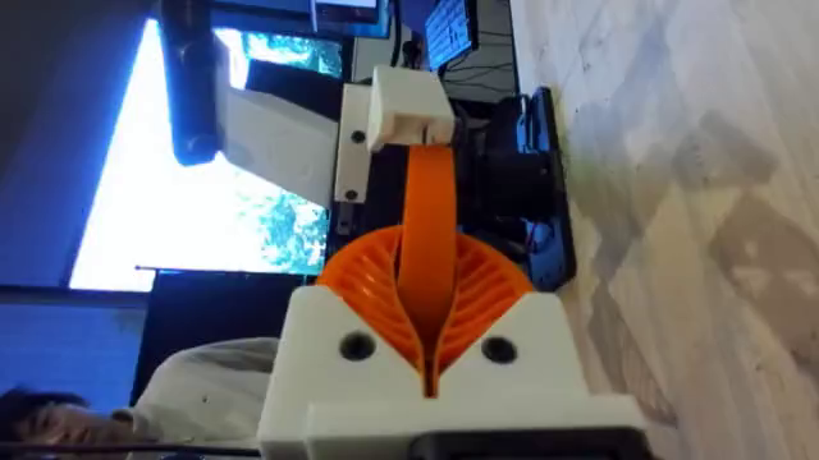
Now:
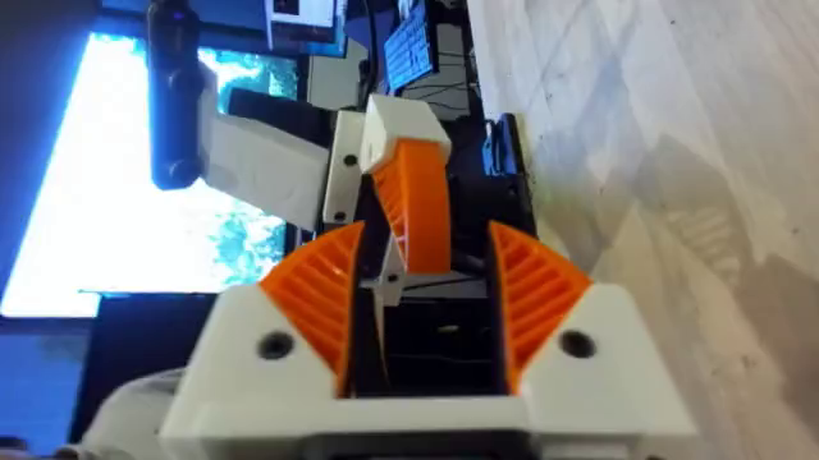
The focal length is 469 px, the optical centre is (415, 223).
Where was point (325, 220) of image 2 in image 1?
[337, 198]
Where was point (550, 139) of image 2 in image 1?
[586, 114]
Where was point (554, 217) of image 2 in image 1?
[587, 198]
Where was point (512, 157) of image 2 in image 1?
[546, 134]
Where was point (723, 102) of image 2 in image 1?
[780, 64]
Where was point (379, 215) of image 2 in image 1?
[399, 193]
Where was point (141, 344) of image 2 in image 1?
[190, 318]
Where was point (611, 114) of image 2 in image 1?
[652, 83]
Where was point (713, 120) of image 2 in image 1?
[767, 85]
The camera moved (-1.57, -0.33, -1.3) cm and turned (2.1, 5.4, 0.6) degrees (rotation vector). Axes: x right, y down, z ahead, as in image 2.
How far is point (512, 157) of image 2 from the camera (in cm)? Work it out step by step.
Same point in image 1: (546, 134)
Lens distortion: small
Corrected for the turn = (546, 134) rotated by (-2.1, -5.4, -0.6) degrees = (498, 152)
Disparity in x = 498 - 512 = -14 px
Pixels from centre = 498 - 415 = 83 px
Depth = (focal length * move right - pixels from centre * move ahead) / disparity = (469 * (-1.57) - 83 * (-1.3)) / (-14) = (-736.33 - (-107.9)) / (-14) = -628.43 / (-14) = 44.9 cm
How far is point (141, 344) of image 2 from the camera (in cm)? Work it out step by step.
Same point in image 1: (190, 318)
Lens distortion: small
Corrected for the turn = (190, 318) rotated by (-2.1, -5.4, -0.6) degrees = (132, 344)
Disparity in x = 132 - 141 = -9 px, too small to triangulate
Depth ≈ 125.7 cm
